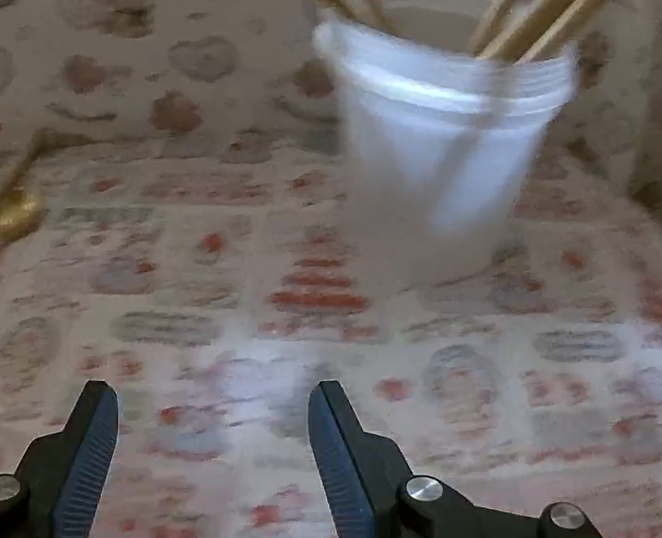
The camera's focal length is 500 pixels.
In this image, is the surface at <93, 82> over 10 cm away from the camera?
Yes
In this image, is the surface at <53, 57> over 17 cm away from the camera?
Yes
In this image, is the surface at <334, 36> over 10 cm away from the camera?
Yes
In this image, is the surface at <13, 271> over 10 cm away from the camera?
Yes
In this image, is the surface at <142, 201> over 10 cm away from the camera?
Yes
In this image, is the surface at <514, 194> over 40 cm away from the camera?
No
